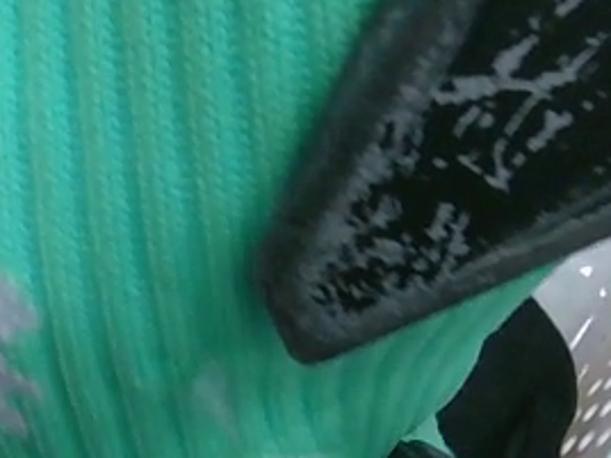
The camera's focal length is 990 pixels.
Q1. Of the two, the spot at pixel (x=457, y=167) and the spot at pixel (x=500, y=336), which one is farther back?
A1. the spot at pixel (x=500, y=336)

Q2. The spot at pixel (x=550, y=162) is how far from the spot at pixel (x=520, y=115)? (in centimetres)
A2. 0.5 centimetres

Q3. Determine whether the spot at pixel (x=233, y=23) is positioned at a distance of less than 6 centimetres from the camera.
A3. nope

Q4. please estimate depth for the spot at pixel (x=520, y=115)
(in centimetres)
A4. 7.8 centimetres

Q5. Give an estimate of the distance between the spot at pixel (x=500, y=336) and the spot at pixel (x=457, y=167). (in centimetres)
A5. 31.9 centimetres

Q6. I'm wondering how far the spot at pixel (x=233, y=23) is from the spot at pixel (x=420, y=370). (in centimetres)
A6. 4.7 centimetres

